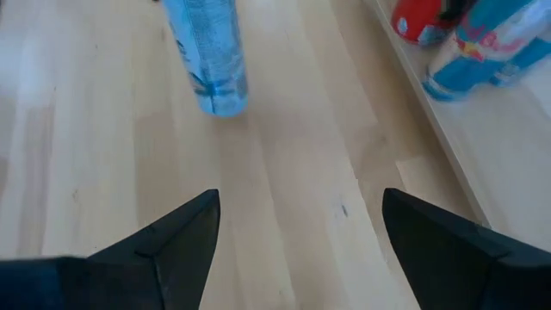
Q1. Suppose the gripper grabbed at its current spot and missed the red can at 425,18; from the camera's view, was the red can at 425,18 to the left or right of the miss?
A1. right

Q2. Listing them right to left as the camera sees them, which should I name first, the blue-tabbed can at 535,52 or the red can at 425,18?
A2. the blue-tabbed can

Q3. In the camera's view, which way, right or left, should the blue-tabbed can at 535,52 be pushed to move it toward the gripper?
A3. left

